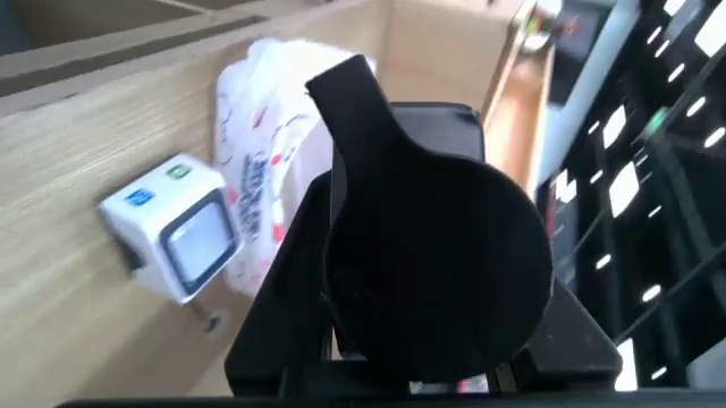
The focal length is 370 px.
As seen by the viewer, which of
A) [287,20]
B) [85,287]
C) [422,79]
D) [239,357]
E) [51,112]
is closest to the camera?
[239,357]

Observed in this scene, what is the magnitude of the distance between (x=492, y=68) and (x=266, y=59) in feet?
1.74

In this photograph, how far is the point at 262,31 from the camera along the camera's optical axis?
0.38 metres

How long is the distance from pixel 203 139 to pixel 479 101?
0.61 metres

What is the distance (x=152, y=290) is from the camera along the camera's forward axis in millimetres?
375

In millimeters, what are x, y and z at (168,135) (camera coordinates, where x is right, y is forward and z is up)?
(-167, 321, 58)

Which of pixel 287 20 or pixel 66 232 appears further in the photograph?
pixel 287 20

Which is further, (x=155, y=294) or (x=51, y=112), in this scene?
(x=155, y=294)

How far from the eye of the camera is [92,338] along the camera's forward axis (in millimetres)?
325

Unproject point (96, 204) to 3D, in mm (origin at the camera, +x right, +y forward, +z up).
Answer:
(-203, 283, -2)

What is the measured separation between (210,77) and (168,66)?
47 millimetres

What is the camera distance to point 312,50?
384mm

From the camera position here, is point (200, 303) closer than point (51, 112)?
No

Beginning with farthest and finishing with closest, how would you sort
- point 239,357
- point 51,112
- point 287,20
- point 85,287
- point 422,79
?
point 422,79 → point 287,20 → point 85,287 → point 51,112 → point 239,357

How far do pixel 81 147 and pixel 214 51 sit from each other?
142mm

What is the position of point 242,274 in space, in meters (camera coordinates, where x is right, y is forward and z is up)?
(-0.154, 0.481, -0.094)

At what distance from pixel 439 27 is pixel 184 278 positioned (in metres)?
0.67

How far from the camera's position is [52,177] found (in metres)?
0.25

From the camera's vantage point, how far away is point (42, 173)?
0.785 ft

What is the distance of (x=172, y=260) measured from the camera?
0.31 m

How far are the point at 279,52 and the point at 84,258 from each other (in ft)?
0.83

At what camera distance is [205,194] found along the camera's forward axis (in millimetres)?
316

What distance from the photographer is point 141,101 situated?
0.29 metres
